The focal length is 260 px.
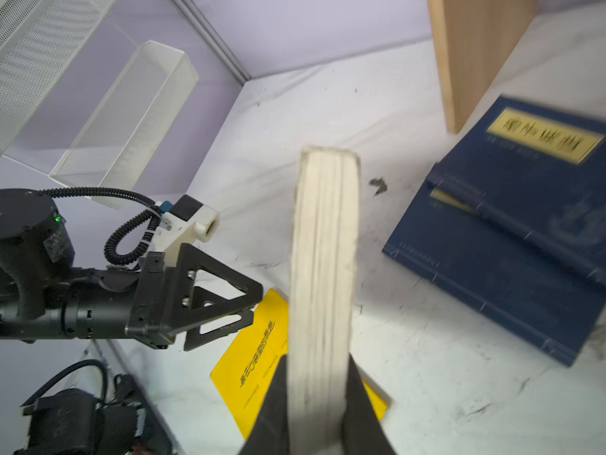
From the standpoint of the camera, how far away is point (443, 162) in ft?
0.994

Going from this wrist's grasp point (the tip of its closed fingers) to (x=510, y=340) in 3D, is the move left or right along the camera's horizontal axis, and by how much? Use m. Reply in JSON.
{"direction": "right", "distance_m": 0.188}

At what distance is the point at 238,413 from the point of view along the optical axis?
0.335 metres

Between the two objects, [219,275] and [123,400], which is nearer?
[219,275]

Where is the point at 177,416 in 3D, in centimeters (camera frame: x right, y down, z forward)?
(-19.2, 27.3, 40.9)

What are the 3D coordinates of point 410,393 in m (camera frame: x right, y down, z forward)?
(0.109, 0.156, 0.256)

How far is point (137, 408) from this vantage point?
17.14 inches

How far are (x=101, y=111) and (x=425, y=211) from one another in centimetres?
65.1

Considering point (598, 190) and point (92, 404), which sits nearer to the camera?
point (598, 190)

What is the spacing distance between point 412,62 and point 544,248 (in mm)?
352

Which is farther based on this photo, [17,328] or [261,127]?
[261,127]

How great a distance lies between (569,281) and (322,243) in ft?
0.901

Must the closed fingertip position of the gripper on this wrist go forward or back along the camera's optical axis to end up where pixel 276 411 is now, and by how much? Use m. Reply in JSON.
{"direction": "back", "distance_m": 0.028}

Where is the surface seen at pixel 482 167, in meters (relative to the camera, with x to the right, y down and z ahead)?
(0.201, -0.063, 0.276)

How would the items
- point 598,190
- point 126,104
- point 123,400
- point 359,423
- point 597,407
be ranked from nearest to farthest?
point 359,423 → point 597,407 → point 598,190 → point 123,400 → point 126,104

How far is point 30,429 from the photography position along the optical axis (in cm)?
33.3

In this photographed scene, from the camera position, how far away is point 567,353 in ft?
0.654

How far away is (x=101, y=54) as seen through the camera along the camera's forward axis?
21.31 inches

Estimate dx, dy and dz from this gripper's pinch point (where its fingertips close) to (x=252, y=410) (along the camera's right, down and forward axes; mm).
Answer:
(-65, 165, 232)

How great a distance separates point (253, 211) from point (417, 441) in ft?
1.304

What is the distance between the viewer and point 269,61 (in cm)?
68.7

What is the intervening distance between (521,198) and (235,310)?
0.290 m

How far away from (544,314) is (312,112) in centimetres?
46.8

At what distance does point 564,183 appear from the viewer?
23.0cm

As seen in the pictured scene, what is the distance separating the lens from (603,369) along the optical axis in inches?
7.59

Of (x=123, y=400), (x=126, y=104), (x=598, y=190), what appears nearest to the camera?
(x=598, y=190)

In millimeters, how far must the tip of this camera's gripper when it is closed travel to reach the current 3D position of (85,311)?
220
